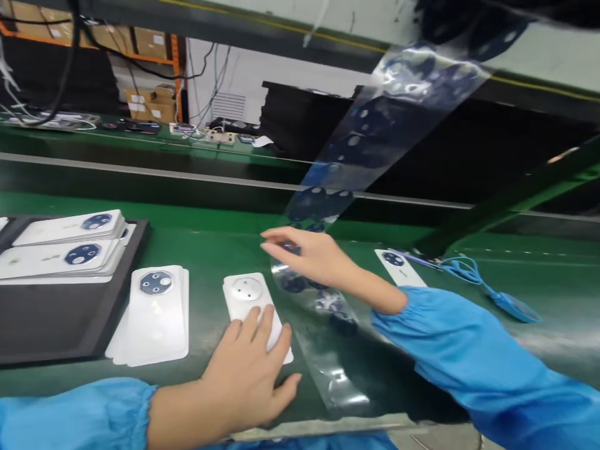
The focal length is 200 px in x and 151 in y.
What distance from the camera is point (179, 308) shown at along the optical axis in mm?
268

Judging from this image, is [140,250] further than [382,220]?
No

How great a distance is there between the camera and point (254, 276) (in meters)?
0.366

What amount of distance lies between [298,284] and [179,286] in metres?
0.222

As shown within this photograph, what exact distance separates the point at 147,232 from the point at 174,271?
0.127m

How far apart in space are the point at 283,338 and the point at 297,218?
25.9 centimetres

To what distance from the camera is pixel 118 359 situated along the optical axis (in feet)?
0.642

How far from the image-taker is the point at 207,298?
30.3cm

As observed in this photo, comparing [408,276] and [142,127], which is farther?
[142,127]

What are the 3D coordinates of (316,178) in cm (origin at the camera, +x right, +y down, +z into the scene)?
(2.1, -9.6, 33.5)

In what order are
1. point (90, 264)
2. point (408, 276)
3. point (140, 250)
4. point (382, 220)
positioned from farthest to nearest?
point (382, 220), point (408, 276), point (140, 250), point (90, 264)

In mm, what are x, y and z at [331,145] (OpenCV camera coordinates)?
(37, -139, 289)

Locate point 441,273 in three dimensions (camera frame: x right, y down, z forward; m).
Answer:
(0.347, 0.169, 0.626)

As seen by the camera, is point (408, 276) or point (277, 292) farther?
point (408, 276)

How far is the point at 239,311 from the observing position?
0.308 metres

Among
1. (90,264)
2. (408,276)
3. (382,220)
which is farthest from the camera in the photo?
(382,220)

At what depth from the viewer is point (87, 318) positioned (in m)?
0.188

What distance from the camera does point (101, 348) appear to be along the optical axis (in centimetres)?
19.0

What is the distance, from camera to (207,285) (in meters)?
0.319

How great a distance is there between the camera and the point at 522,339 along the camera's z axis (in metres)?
0.508

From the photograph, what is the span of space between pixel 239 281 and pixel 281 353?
0.151 m

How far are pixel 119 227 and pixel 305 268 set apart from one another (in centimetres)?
34.9

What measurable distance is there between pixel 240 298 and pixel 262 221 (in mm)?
271
